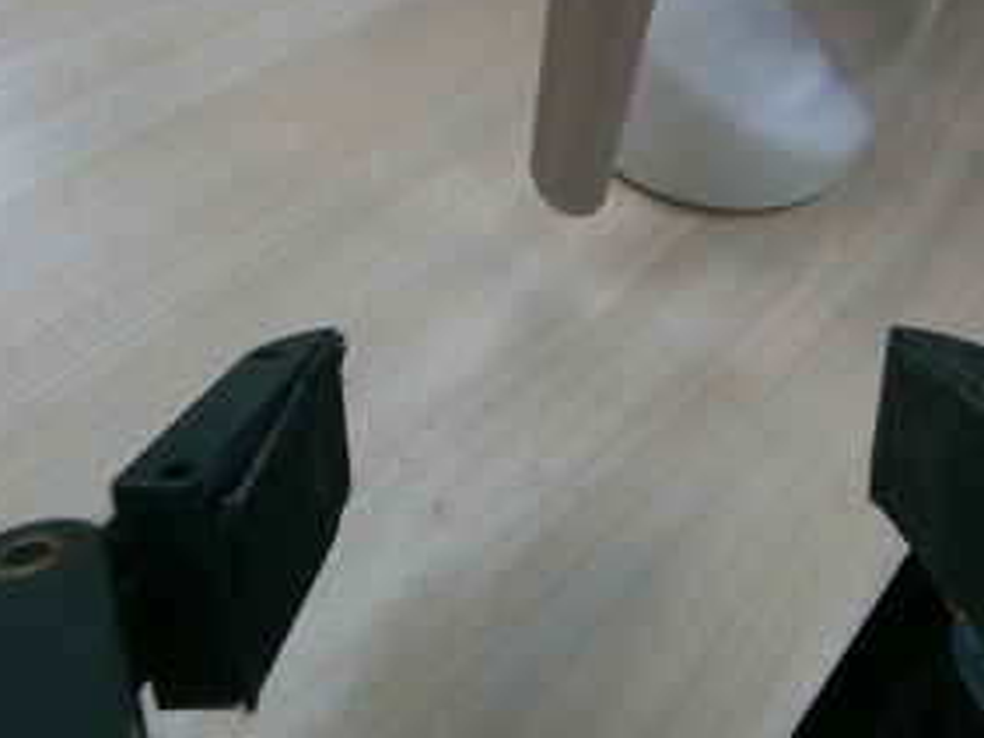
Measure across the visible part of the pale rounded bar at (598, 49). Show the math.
Actual span ≈ 1.6 cm
Edge pixels: (545, 35), (640, 61)
Span in the image = √((640 − 545)² + (61 − 35)²) = 98 px
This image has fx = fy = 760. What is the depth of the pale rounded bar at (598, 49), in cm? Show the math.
Depth = focal length × actual span ÷ span in the image = 760 × 1.6 ÷ 98 = 12.4 cm
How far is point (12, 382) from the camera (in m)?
0.141
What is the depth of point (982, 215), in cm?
18.8
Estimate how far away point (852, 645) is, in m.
0.133
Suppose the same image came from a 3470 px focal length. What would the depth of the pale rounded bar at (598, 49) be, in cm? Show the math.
Depth = focal length × actual span ÷ span in the image = 3470 × 1.6 ÷ 98 = 56.7 cm
